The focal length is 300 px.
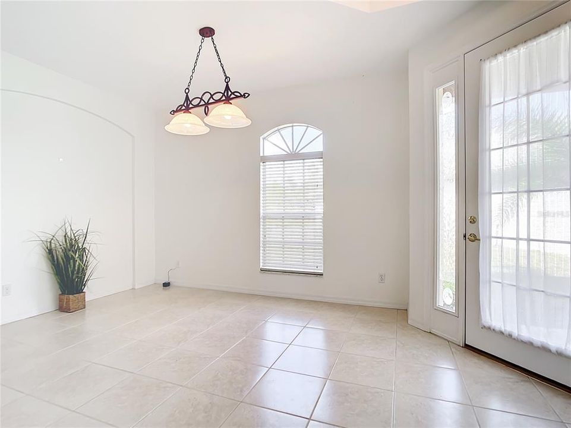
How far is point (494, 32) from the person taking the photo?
239cm

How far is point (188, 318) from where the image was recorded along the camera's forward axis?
339cm

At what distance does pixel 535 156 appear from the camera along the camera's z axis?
6.81 feet

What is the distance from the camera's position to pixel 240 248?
177 inches

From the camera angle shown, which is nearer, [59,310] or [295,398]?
[295,398]

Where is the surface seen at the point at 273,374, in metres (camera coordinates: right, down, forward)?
(-0.09, 1.19, 2.21)

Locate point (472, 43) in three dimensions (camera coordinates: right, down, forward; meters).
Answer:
(1.60, -1.45, 2.55)

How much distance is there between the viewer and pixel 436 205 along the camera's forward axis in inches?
114

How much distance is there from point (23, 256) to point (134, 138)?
2.24m

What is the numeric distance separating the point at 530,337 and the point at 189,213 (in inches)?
172

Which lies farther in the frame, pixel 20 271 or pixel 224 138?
pixel 224 138

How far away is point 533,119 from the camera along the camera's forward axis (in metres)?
2.09

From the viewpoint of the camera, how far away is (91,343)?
273 centimetres

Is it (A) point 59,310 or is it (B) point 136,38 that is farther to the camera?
(A) point 59,310

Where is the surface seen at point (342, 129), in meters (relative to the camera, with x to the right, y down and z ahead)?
(0.75, -1.11, 3.93)

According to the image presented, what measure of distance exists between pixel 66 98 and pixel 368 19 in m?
3.72

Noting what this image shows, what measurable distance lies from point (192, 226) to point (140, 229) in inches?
33.7

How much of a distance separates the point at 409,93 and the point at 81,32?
11.0 ft

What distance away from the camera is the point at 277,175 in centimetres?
431

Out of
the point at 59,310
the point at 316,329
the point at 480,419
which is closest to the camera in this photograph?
the point at 480,419

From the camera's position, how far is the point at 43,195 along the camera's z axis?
11.8 feet

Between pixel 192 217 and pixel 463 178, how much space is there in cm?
379

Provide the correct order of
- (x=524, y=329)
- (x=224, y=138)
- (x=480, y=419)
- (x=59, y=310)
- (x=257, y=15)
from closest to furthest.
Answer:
(x=480, y=419), (x=524, y=329), (x=257, y=15), (x=59, y=310), (x=224, y=138)
